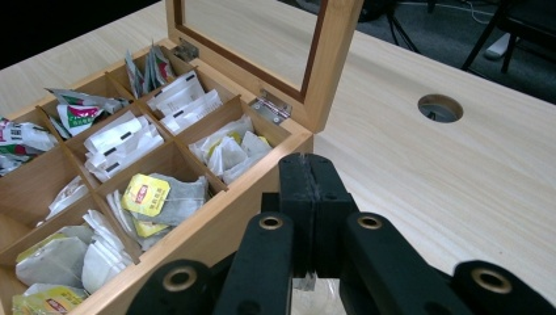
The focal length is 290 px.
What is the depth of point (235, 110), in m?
0.261
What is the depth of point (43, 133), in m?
0.263
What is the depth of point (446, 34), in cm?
152.7
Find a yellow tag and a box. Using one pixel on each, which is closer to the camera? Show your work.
Yellow tag: at (147, 190), depth ≈ 21.6 cm
Box: at (245, 78), depth ≈ 26.1 cm
Depths: 21.6 < 26.1
Closer to the camera: yellow tag
